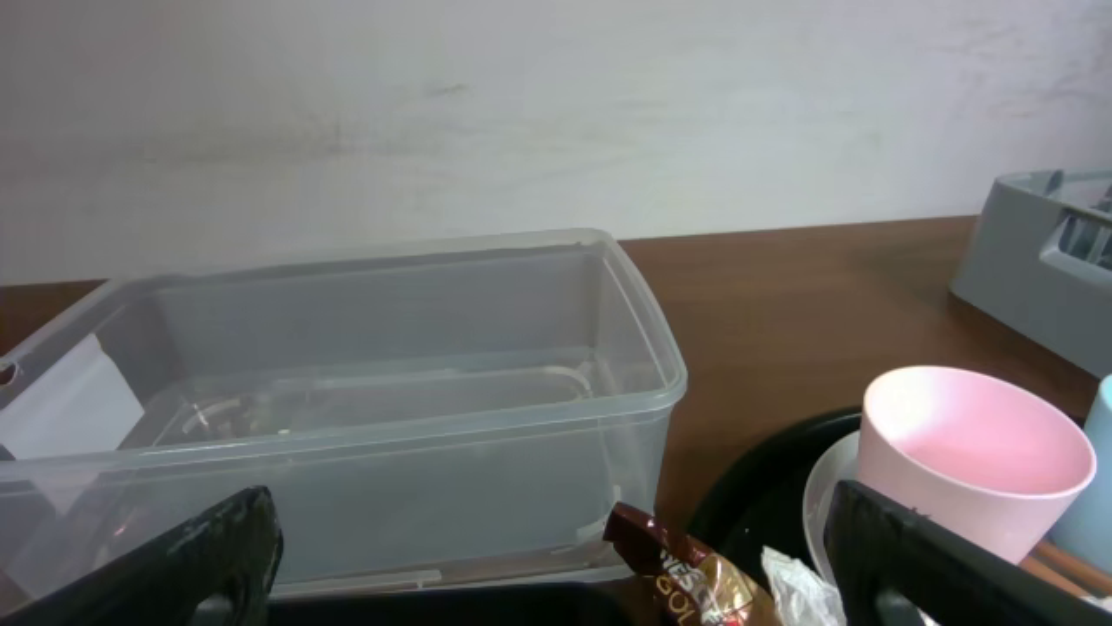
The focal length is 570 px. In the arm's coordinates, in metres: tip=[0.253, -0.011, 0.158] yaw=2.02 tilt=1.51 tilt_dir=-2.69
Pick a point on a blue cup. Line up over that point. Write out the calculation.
Blue cup: at (1083, 536)
Going straight down, the gripper lands: below the image
Error right in the image ≈ 0.247 m
Error up in the image ≈ 0.114 m
Image right, in the arm's axes = (cos(yaw), sin(yaw)) = (cos(2.02), sin(2.02)) = (-0.434, 0.901)
Image up, in the arm's axes = (-sin(yaw), cos(yaw)) = (-0.901, -0.434)
Move = error right × image right + error up × image up = 0.247 × (-0.434, 0.901) + 0.114 × (-0.901, -0.434) = (-0.210, 0.173) m
Target = tip + move = (0.253, -0.011) + (-0.210, 0.173) = (0.043, 0.162) m
Length of the move = √((-0.210)² + 0.173²) = 0.272 m
Lined up already (within 0.02 m)? 0.272 ≥ 0.02, so no
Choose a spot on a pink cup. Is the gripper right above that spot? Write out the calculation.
Pink cup: at (975, 452)
Going straight down, the gripper lands: below the image
Error right in the image ≈ 0.214 m
Error up in the image ≈ 0.152 m
Image right, in the arm's axes = (cos(yaw), sin(yaw)) = (cos(2.02), sin(2.02)) = (-0.434, 0.901)
Image up, in the arm's axes = (-sin(yaw), cos(yaw)) = (-0.901, -0.434)
Move = error right × image right + error up × image up = 0.214 × (-0.434, 0.901) + 0.152 × (-0.901, -0.434) = (-0.230, 0.127) m
Target = tip + move = (0.253, -0.011) + (-0.230, 0.127) = (0.023, 0.116) m
Length of the move = √((-0.230)² + 0.127²) = 0.263 m
Lined up (within 0.02 m)? 0.263 ≥ 0.02, so no
